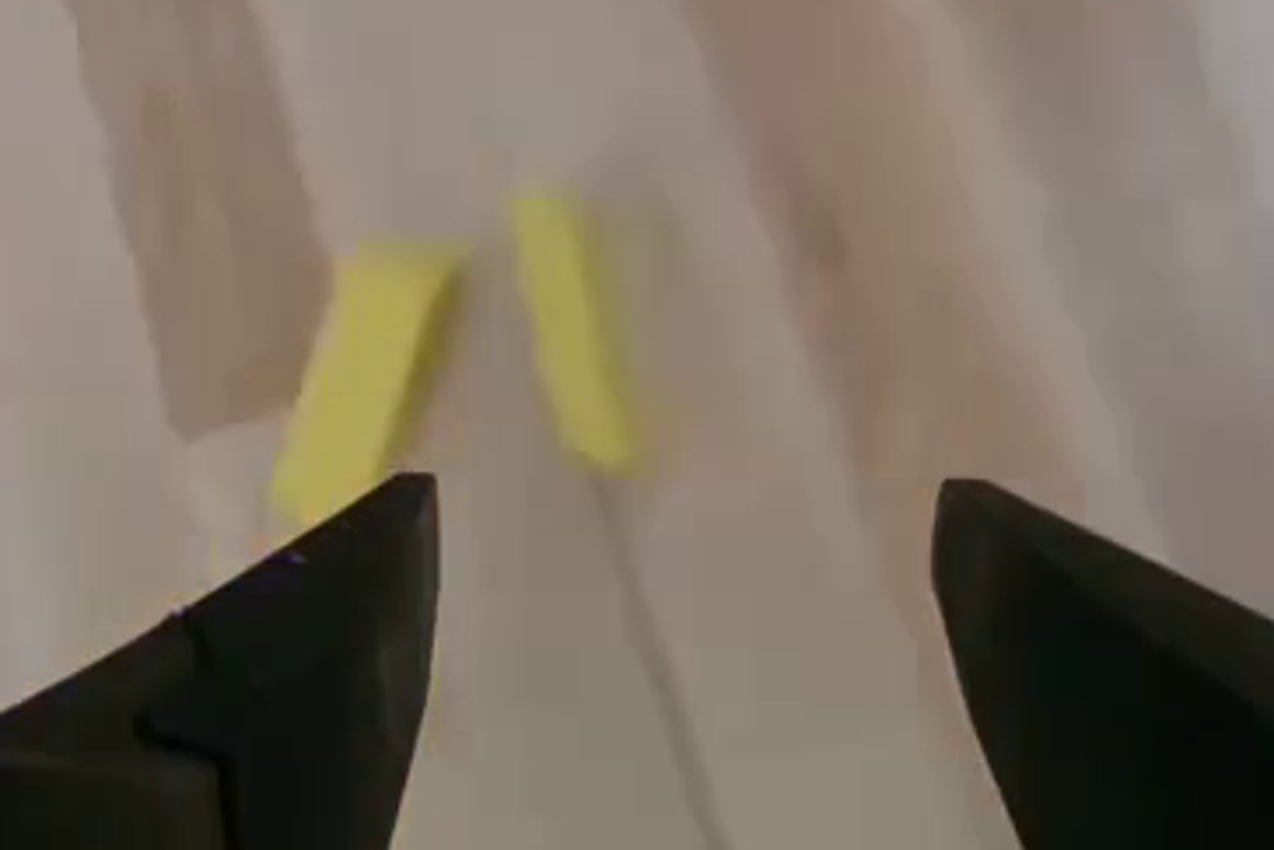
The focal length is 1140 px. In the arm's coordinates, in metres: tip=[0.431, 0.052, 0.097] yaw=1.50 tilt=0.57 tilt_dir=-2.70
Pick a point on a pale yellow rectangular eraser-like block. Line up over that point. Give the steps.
Pale yellow rectangular eraser-like block: at (390, 285)
Where the gripper would land: (811, 498)
Offset right in the image ≈ -0.083 m
Offset up in the image ≈ 0.042 m
Image right, in the arm's axes = (cos(yaw), sin(yaw)) = (cos(1.50), sin(1.50)) = (0.071, 0.997)
Image up, in the arm's axes = (-sin(yaw), cos(yaw)) = (-0.997, 0.071)
Move = offset right × image right + offset up × image up = -0.083 × (0.071, 0.997) + 0.042 × (-0.997, 0.071) = (-0.048, -0.080) m
Target = tip + move = (0.431, 0.052) + (-0.048, -0.080) = (0.383, -0.028) m
Length of the move = √((-0.048)² + (-0.080)²) = 0.093 m
Already lined up (within 0.02 m)? 0.093 ≥ 0.02, so no
